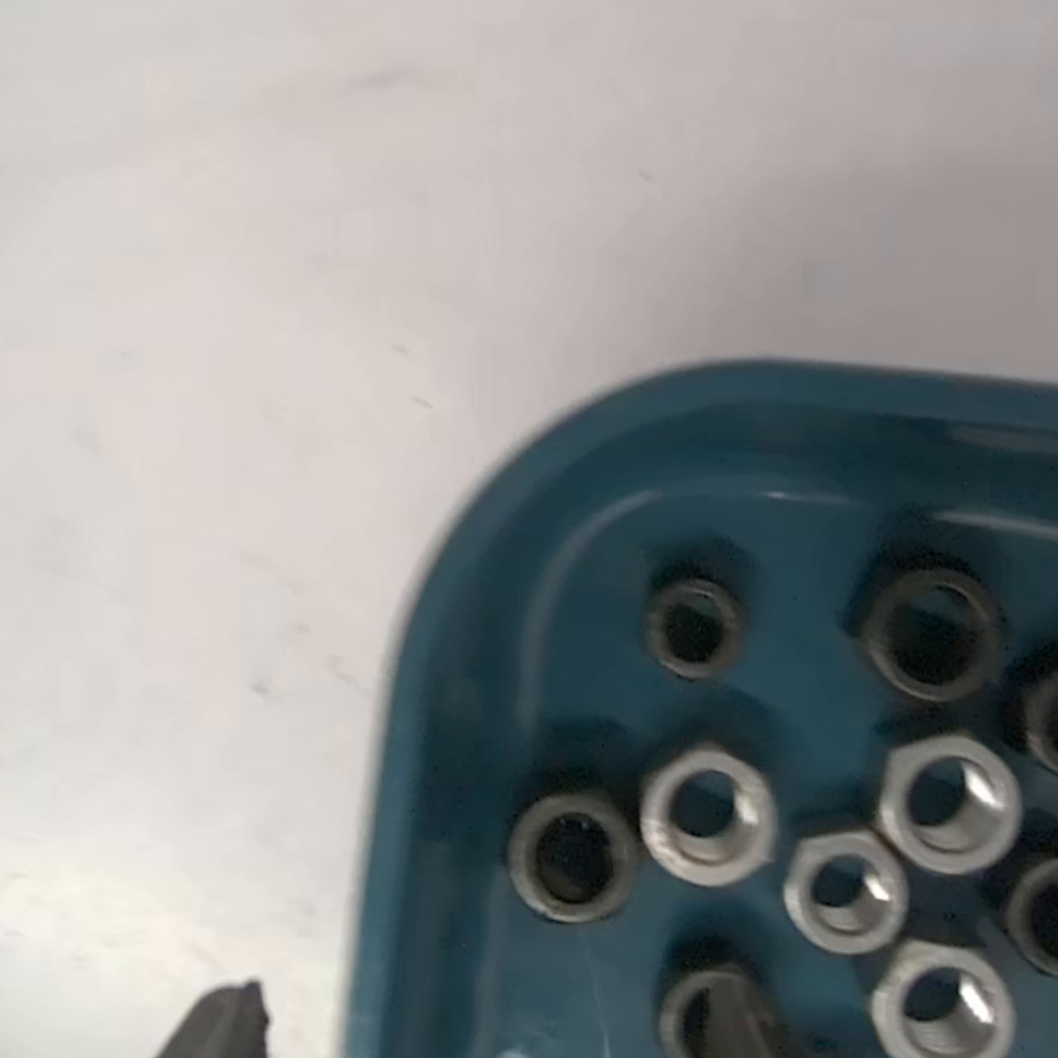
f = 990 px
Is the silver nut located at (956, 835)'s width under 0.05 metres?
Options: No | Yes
Yes
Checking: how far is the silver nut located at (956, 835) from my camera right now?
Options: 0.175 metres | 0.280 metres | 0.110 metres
0.175 metres
